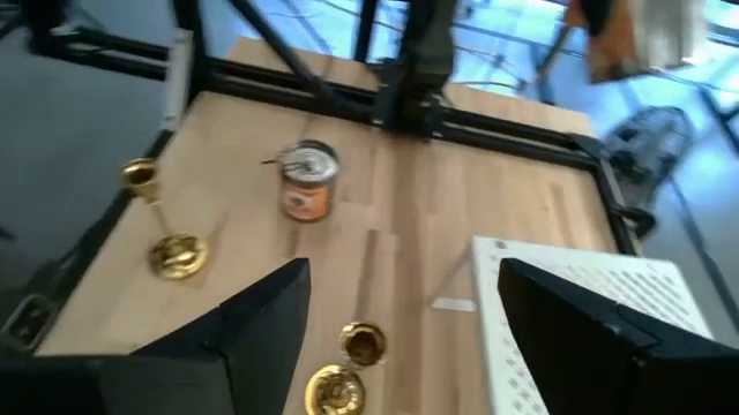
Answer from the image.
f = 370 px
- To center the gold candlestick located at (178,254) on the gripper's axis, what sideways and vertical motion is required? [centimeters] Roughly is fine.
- Left by 25 centimeters and down by 15 centimeters
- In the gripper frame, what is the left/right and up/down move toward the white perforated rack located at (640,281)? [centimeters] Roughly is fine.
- Right by 25 centimeters and down by 15 centimeters
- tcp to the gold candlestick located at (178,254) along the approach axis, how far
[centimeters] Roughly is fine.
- 30 centimeters
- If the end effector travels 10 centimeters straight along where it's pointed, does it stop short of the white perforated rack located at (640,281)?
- Yes
